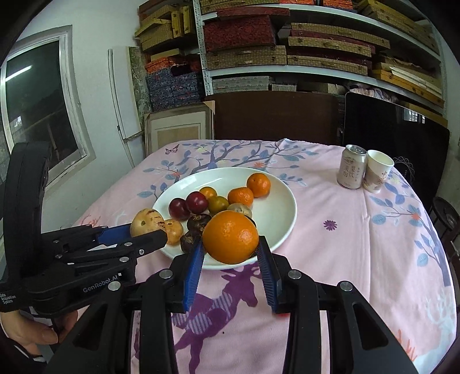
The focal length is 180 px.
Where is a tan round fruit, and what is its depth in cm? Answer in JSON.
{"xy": [174, 230], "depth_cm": 25.7}
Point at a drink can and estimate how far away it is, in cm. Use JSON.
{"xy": [352, 169], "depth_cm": 31.9}
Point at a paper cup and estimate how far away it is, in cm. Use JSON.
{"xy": [379, 167], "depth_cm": 27.5}
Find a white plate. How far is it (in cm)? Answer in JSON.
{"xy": [273, 212], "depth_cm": 30.7}
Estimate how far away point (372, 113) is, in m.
0.69
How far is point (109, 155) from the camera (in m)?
1.12
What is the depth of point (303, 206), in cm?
32.2
